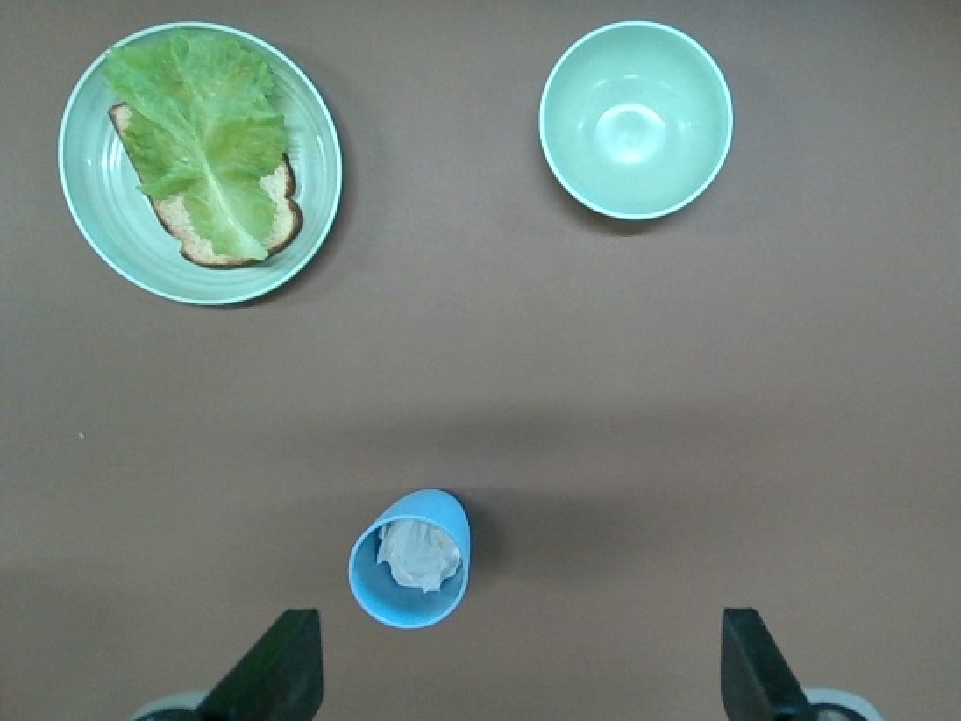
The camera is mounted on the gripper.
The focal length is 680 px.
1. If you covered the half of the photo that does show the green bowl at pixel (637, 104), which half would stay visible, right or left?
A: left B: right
A
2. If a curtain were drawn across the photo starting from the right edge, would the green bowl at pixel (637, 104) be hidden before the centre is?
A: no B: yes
B
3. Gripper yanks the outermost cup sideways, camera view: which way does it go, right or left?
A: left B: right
B
